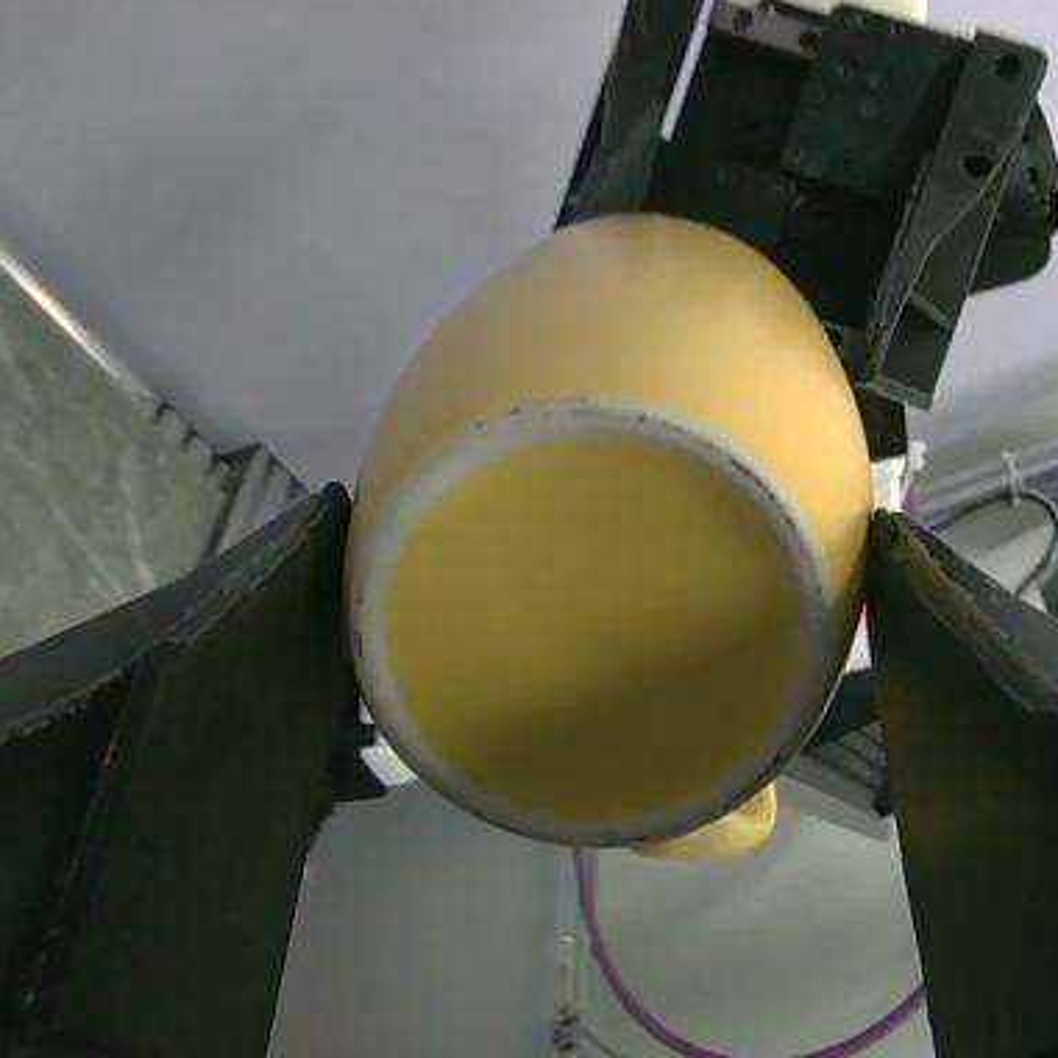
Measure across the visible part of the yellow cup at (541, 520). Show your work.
Real span ~ 6.0 cm
Endpoints: (358, 500), (861, 557)
Span in pixels = sqrt((861 - 358)**2 + (557 - 500)**2) = 506 px
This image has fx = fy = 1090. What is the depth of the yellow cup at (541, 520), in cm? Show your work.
Depth = focal length * real span / span in pixels = 1090 * 6.0 / 506 = 12.9 cm
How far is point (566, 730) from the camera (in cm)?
12.9
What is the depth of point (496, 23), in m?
0.69
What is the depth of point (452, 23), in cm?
69.0
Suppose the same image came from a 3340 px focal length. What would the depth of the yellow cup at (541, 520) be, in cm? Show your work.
Depth = focal length * real span / span in pixels = 3340 * 6.0 / 506 = 39.6 cm
